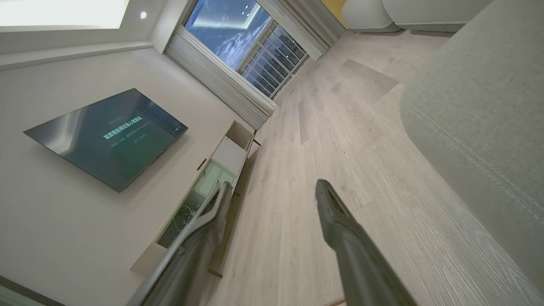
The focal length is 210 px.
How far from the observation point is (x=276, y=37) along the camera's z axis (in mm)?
3547

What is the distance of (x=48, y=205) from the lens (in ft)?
3.954

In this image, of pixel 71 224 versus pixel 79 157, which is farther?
pixel 79 157

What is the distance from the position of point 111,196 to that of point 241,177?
1.362 metres

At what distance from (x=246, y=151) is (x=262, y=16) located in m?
2.434

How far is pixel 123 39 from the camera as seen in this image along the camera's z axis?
2887 millimetres

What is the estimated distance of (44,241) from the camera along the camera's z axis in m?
1.093

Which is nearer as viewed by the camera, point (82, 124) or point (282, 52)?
point (82, 124)

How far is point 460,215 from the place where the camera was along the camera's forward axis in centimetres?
50.4

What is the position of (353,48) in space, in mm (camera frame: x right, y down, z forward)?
(870, -1112, 2229)

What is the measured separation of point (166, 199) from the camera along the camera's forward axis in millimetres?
1773

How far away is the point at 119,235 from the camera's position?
1.362m

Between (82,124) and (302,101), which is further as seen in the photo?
(302,101)

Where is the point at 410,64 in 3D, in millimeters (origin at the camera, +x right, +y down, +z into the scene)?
(744, -473, 1113)

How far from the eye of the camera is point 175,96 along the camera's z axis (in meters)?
2.922

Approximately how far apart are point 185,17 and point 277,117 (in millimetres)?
2225

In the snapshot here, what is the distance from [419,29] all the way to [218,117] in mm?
2742

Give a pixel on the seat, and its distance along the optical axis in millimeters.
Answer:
(489,106), 223 millimeters

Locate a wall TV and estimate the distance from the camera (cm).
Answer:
(106, 136), 168.7 cm
